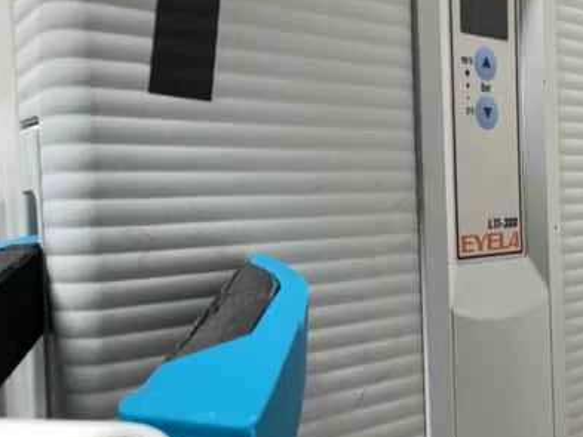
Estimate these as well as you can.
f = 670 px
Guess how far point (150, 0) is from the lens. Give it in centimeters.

Around 11.0 centimeters

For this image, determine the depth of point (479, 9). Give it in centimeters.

Around 14.2 centimeters

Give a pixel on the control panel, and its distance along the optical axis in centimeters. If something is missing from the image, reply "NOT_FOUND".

(487, 105), 14.4 centimeters

